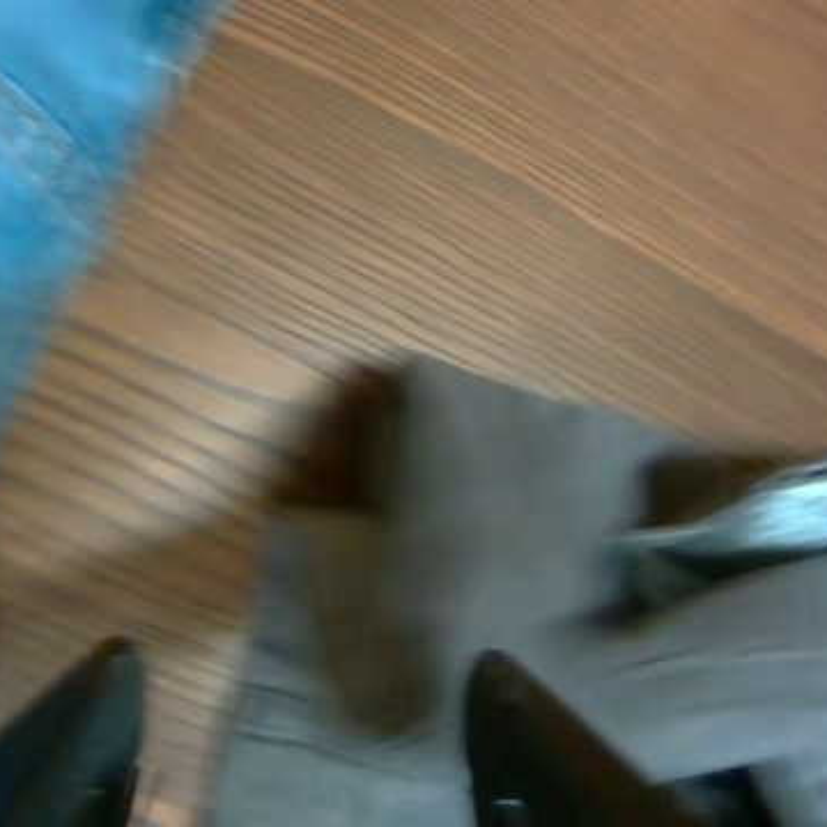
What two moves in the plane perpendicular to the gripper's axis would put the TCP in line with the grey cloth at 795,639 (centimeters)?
14.4 cm right, 8.3 cm down
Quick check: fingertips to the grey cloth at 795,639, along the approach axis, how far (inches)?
About 3.8 in
